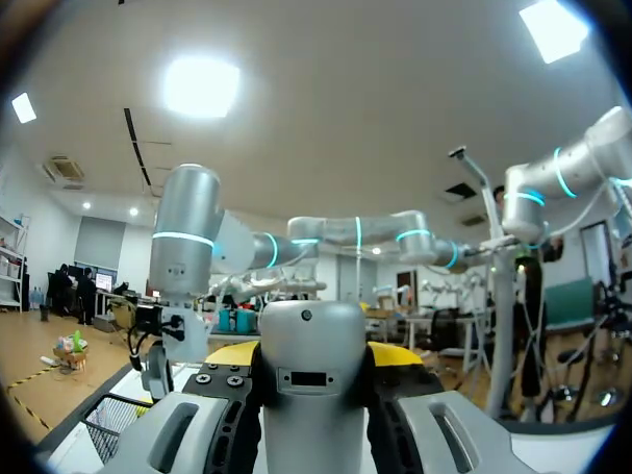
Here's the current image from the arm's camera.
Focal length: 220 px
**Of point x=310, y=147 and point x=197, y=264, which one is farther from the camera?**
point x=310, y=147

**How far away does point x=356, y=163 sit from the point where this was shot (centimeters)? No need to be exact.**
259 centimeters

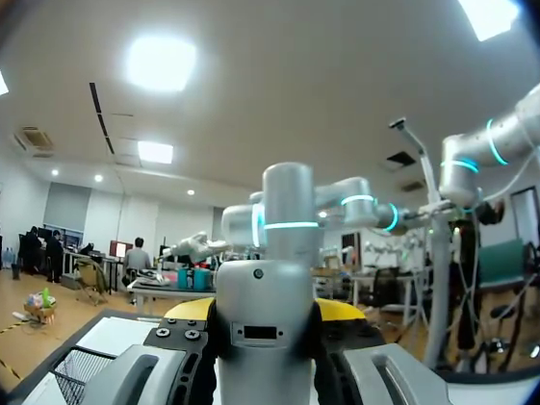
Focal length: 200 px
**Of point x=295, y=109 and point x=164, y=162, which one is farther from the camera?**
point x=164, y=162

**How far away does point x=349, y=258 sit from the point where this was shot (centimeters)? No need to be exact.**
492 centimeters

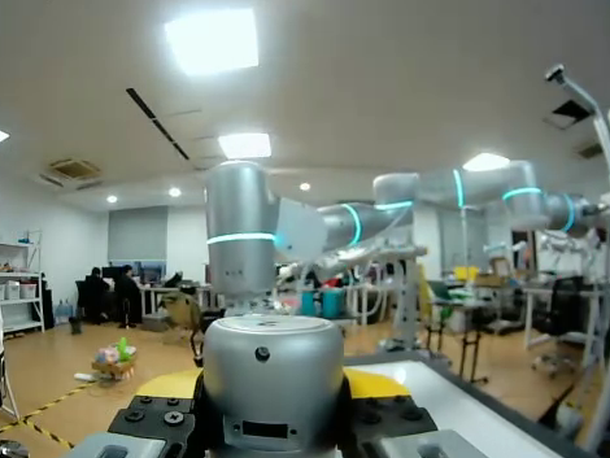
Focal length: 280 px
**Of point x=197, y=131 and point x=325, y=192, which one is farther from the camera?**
point x=325, y=192

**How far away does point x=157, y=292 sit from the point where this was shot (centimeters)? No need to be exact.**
452 centimeters

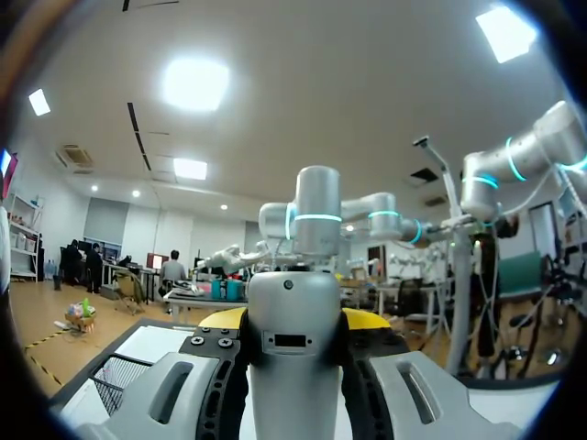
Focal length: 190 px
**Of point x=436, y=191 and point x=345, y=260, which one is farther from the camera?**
point x=345, y=260

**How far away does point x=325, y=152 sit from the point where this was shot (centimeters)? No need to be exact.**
259 centimeters

